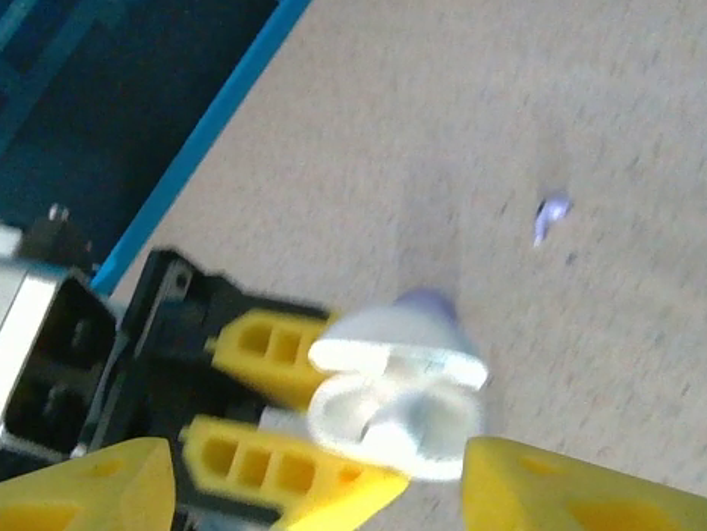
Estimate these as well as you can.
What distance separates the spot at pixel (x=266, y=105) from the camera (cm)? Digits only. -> 67.0
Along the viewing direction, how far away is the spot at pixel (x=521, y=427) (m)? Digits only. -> 0.356
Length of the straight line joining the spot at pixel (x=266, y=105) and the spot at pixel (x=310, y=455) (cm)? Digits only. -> 56.3
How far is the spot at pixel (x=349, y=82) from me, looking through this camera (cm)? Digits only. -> 59.6
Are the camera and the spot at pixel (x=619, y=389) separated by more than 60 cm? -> No
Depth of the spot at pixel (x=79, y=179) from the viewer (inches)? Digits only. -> 27.3
